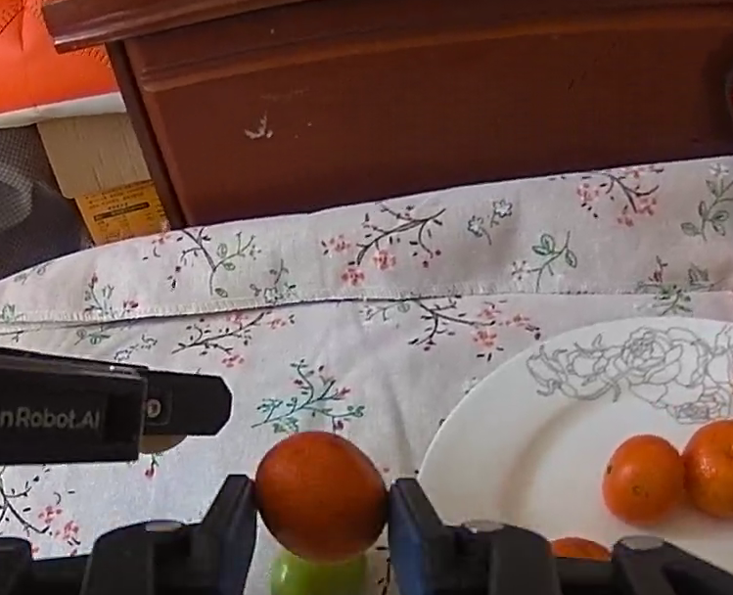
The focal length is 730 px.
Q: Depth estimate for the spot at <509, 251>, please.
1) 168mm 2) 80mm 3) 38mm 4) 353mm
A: 4)
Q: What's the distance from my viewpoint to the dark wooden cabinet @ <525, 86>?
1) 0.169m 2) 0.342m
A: 2)
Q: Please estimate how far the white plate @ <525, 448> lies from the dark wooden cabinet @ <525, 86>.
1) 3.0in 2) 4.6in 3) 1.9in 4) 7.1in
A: 4)
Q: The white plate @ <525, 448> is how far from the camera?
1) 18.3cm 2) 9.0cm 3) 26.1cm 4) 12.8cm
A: 3)
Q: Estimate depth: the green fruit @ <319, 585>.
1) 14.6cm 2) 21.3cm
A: 2)
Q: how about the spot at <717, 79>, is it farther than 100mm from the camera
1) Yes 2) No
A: 1)
